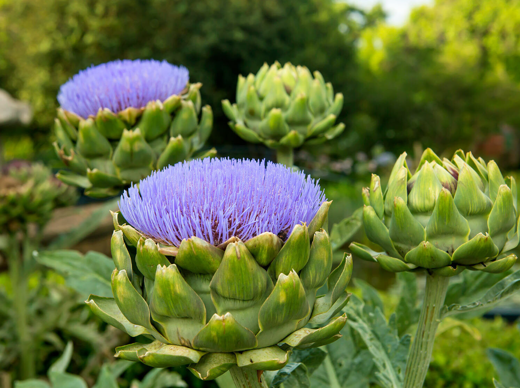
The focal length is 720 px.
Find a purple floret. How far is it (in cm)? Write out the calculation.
Location: (220, 200)
Endpoints: (119, 206), (323, 194)
Apparent size = sqrt((323 - 119)^2 + (206 - 194)^2) = 204 px
Physical size: about 10.6 cm
Depth = focal length * physical size / apparent size = 720 * 10.6 / 204 = 37.4 cm
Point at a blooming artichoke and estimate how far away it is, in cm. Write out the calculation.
Location: (224, 268)
Endpoints: (89, 297), (349, 255)
Apparent size = sqrt((349 - 89)^2 + (297 - 255)^2) = 263 px
Physical size: about 13.3 cm
Depth = focal length * physical size / apparent size = 720 * 13.3 / 263 = 36.4 cm
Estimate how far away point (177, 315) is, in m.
0.35
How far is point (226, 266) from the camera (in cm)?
34.8
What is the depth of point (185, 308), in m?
0.35
